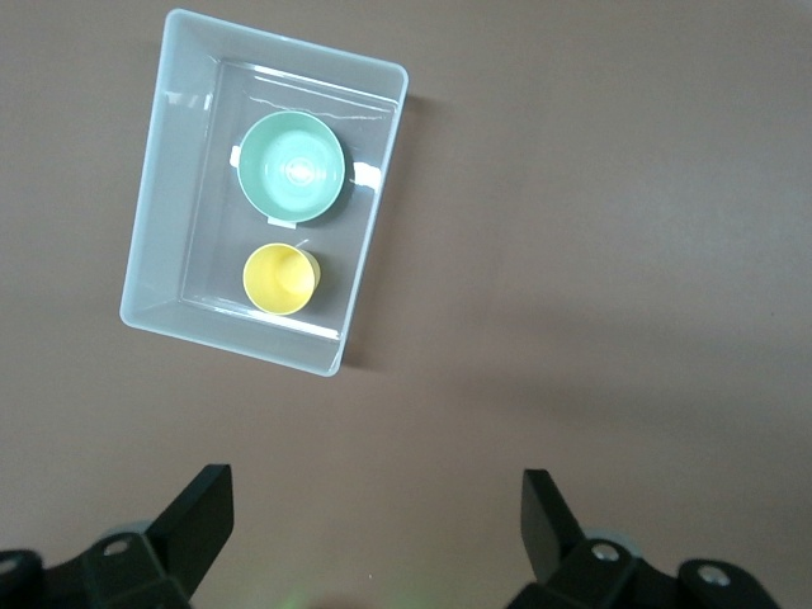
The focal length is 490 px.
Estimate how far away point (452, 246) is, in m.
0.595
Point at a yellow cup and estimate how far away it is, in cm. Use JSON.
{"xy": [281, 273], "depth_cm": 55.9}
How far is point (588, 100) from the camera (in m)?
0.565
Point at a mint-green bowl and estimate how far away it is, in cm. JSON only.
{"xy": [292, 170], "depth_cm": 58.8}
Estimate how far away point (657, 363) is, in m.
0.608
